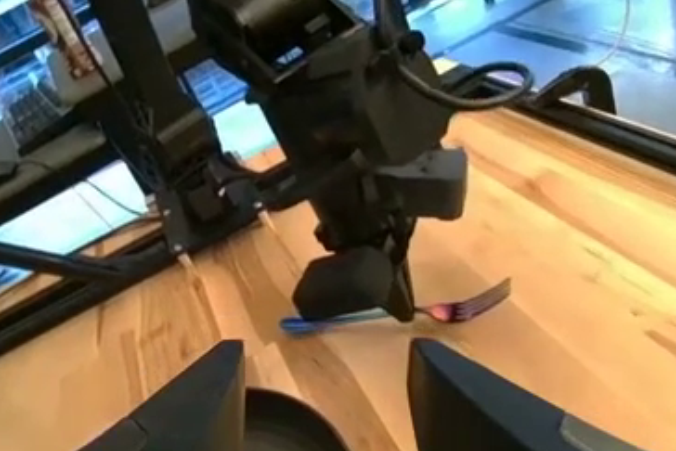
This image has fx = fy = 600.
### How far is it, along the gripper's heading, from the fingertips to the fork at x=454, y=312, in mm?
338

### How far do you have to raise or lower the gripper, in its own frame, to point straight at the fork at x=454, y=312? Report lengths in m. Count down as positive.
+0.151

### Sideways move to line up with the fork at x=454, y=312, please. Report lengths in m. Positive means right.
+0.130

